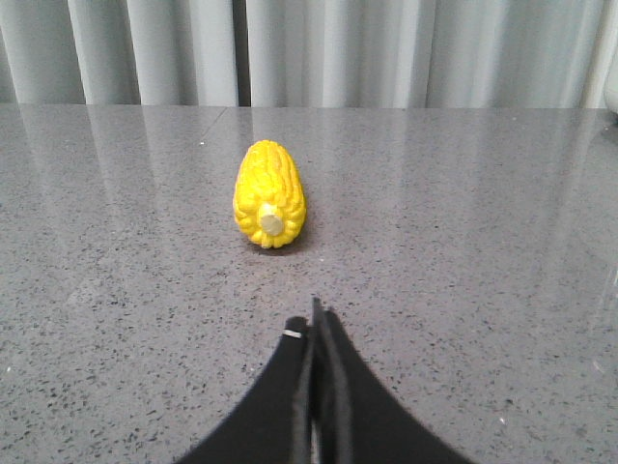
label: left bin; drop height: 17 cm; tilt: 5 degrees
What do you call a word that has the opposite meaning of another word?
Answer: An antonym
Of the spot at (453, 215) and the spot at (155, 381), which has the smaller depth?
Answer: The spot at (155, 381).
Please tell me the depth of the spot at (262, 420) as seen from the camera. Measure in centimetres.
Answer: ~7.2 centimeters.
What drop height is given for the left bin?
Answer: The drop height given for the left bin is 17 cm.
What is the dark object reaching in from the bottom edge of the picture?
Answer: Probably the gripper's black fingers
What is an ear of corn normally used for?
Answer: Eating as food
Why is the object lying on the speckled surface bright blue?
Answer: It isn't blue; it's yellow.
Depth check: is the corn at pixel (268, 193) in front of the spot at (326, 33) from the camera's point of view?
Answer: Yep.
